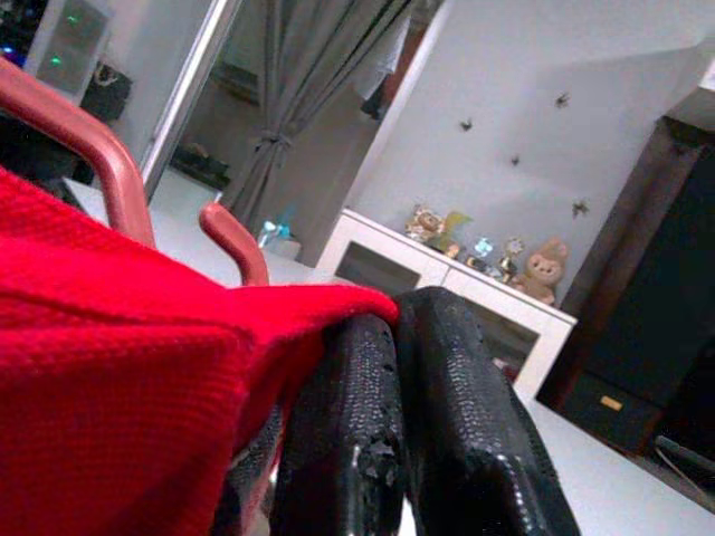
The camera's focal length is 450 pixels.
1. How far away does the spot at pixel (439,268) sit from the point where this was shot? Spell it out.
forty-five inches
2. How far apart, point to point, are the spot at pixel (356,344) and the spot at pixel (203,442)? Spell it out.
one inch
3. Could you estimate how far the spot at pixel (304,401) is from the camera? Spell it out.
three inches
4. Give an estimate of the distance between the spot at pixel (287,324) and the spot at pixel (198,481). Spell it out.
one inch
5. distance from the spot at pixel (439,268) to the spot at pixel (428,321)? Spell it out.
forty-three inches
